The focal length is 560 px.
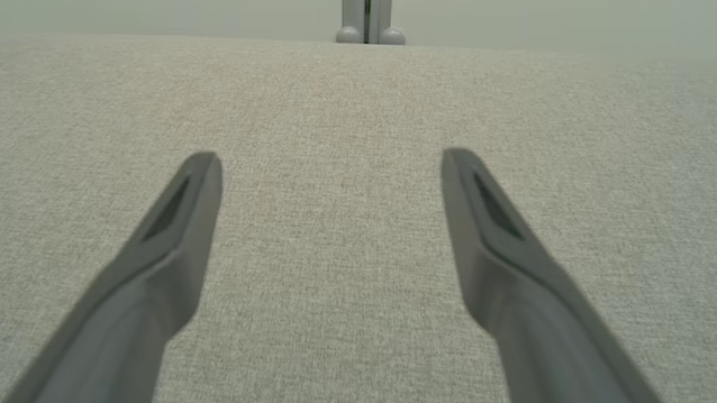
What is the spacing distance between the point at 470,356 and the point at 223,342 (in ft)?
0.327

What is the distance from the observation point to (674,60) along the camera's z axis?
1.586 feet

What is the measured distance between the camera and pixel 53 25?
86.9 cm

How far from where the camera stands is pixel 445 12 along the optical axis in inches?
32.66

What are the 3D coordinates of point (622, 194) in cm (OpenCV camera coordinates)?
(14.2, -0.4, 31.5)

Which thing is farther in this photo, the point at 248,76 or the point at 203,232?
the point at 248,76

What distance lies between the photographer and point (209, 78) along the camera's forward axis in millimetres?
410

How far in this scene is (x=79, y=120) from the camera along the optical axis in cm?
35.2

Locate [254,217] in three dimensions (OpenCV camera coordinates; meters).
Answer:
(-0.054, 0.008, 0.286)

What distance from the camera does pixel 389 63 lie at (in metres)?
0.450

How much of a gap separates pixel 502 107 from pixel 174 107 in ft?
0.746

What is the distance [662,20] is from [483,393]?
0.776 m

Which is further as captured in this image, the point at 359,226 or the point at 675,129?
the point at 675,129

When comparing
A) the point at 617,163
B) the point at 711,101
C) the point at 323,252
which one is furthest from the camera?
the point at 711,101

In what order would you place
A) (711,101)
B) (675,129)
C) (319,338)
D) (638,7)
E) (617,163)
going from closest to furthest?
(319,338)
(617,163)
(675,129)
(711,101)
(638,7)

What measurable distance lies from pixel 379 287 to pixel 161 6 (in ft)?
2.481

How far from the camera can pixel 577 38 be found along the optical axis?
835mm

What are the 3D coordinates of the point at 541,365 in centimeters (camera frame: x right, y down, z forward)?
(2.3, 2.0, 7.5)

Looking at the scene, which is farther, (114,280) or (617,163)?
(617,163)

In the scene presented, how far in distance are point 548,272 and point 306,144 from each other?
26.5 centimetres

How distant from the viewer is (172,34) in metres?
0.869

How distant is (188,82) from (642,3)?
27.19 inches

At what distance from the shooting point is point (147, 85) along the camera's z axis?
39.7 cm
